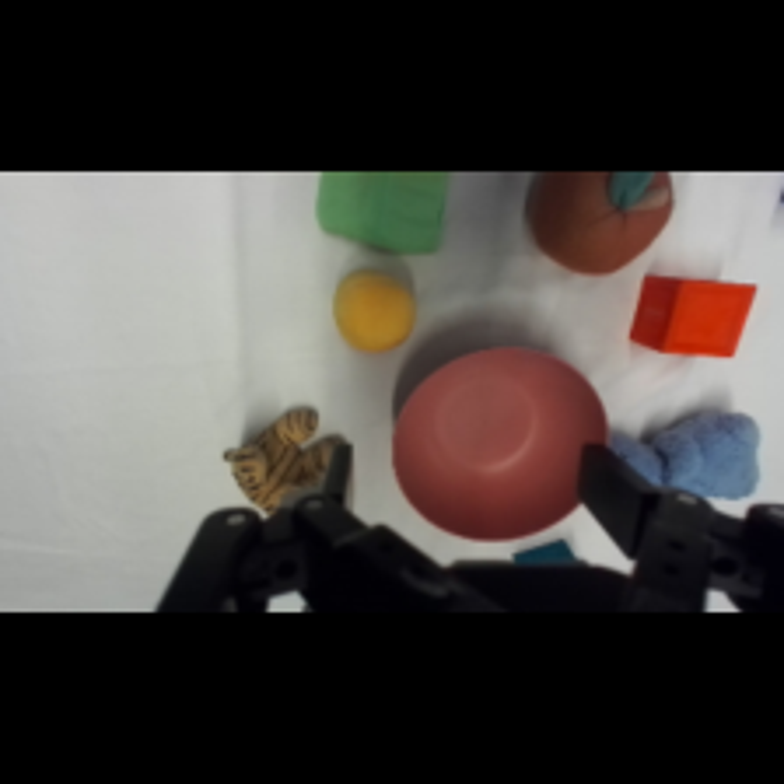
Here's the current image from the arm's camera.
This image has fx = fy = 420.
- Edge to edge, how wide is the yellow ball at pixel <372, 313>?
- about 2.3 inches
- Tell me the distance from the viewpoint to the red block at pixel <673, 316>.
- about 12.9 inches
